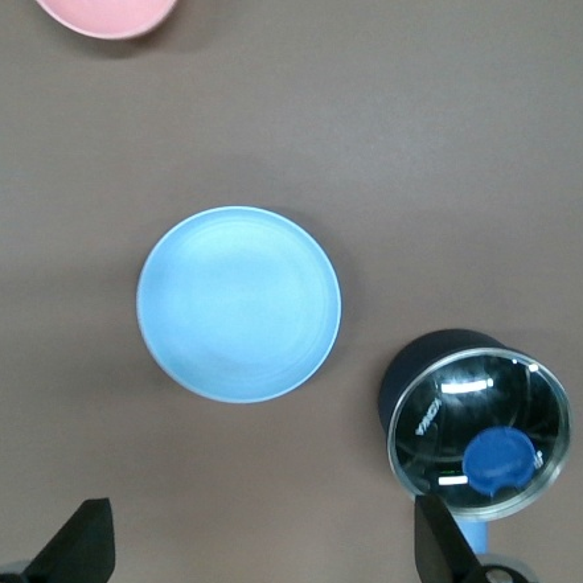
Query: Hey, is the hand aimed at the blue plate located at [239, 298] to within about 3 centimetres? Reply YES or NO.
Result: NO
Query: How much further along its pointing direction must the tool tip go to reach the level of the pink plate located at [140, 20]? Measure in cm. A rough figure will do. Spell it out.
Result: thirty-two centimetres
Query: please estimate depth for the blue plate located at [239, 298]
Measure in cm. A rough figure will do. Spell it out.
Result: fifty-two centimetres
Query: which direction should the robot hand go, and how much, to face the pink plate located at [140, 20] straight on
Measure in cm. A rough figure will do. Spell it out.
Result: twelve centimetres left and twenty-nine centimetres up
